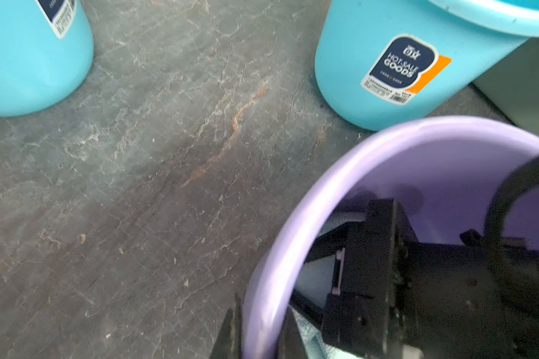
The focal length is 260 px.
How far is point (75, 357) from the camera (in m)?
0.220
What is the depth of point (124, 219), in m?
0.265
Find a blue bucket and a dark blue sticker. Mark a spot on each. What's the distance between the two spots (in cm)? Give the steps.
Blue bucket: at (423, 23), depth ≈ 20.0 cm
Dark blue sticker: at (408, 56), depth ≈ 22.8 cm
Offset in the image plane ≈ 1.2 cm
Depth offset = 22.8 − 20.0 = 2.8 cm
Distance = √(offset in the image plane² + depth offset²) = √(1.2² + 2.8²) = 3.0 cm
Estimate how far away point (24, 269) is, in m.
0.238
